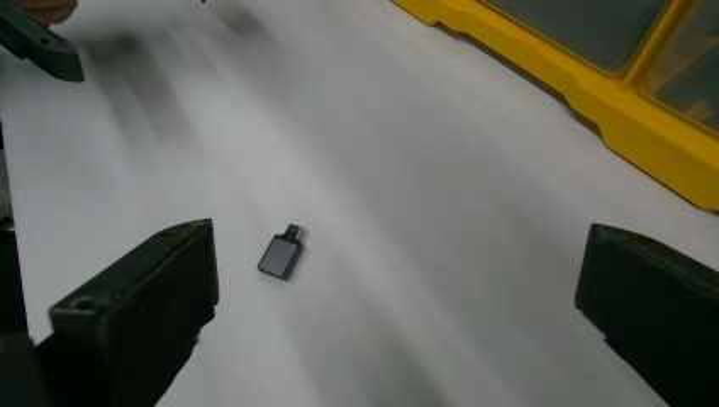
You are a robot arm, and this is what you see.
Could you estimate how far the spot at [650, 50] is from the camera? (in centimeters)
I'd say 15.9 cm.
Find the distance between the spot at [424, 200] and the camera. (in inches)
About 7.3 in from the camera.
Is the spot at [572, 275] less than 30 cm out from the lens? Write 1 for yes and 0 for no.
1
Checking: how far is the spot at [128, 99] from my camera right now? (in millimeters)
About 253 mm.
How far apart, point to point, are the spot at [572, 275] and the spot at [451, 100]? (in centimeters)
It's about 11.8 cm.
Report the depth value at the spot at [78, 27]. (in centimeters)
Close to 30.8 cm.
